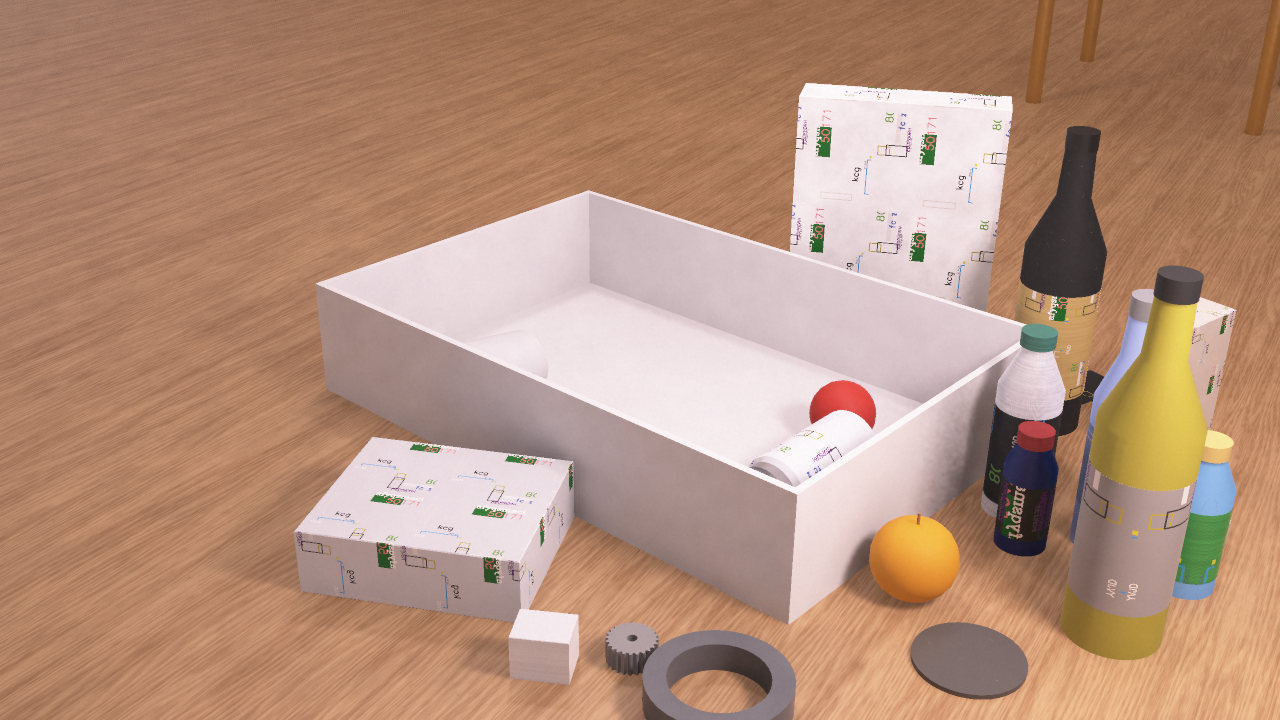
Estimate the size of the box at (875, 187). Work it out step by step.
True size ~ 21.3 cm
Edge pixels: (794, 177), (999, 204)
Apparent size = sqrt((999 - 794)**2 + (204 - 177)**2) = 207 px
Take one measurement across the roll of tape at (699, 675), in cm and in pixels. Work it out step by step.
True size ~ 10.9 cm
Edge pixels: (642, 675), (794, 675)
Apparent size = 794 - 642 = 152 px
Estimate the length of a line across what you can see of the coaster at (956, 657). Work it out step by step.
True size ~ 8.6 cm
Edge pixels: (911, 646), (1026, 675)
Apparent size = sqrt((1026 - 911)**2 + (675 - 646)**2) = 119 px
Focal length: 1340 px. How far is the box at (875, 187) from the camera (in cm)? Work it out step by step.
Depth = focal length * true size / apparent size = 1340 * 21.3 / 207 = 137.9 cm
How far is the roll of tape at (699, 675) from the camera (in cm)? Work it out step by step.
Depth = focal length * true size / apparent size = 1340 * 10.9 / 152 = 96.1 cm
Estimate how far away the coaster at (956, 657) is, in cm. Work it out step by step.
Depth = focal length * true size / apparent size = 1340 * 8.6 / 119 = 96.8 cm
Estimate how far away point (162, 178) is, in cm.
203.7
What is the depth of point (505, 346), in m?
1.322
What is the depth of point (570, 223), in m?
1.614
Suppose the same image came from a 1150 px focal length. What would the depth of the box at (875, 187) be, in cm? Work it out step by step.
Depth = focal length * true size / apparent size = 1150 * 21.3 / 207 = 118.3 cm
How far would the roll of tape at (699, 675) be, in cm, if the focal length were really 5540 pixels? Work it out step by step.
Depth = focal length * true size / apparent size = 5540 * 10.9 / 152 = 397.3 cm
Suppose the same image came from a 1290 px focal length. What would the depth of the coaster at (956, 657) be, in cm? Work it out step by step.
Depth = focal length * true size / apparent size = 1290 * 8.6 / 119 = 93.2 cm
